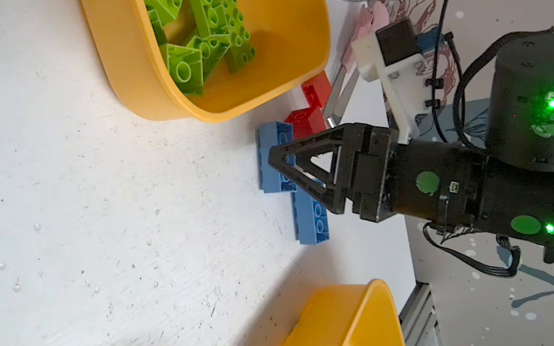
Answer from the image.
Q: Between the spot at pixel <298, 46> and the spot at pixel <129, 261>, how far is it in inches?
A: around 10.2 in
Q: Please tell me the depth of the spot at pixel <129, 261> as seen from the camera. Report lengths in inches.
A: around 10.5 in
Q: Which of the spot at pixel <12, 113> and the spot at pixel <499, 76> is at the front, depth-wise?
A: the spot at pixel <12, 113>
Q: Give me the range from the camera to the spot at pixel <115, 268>. Report lengths in inches.
A: around 10.1 in
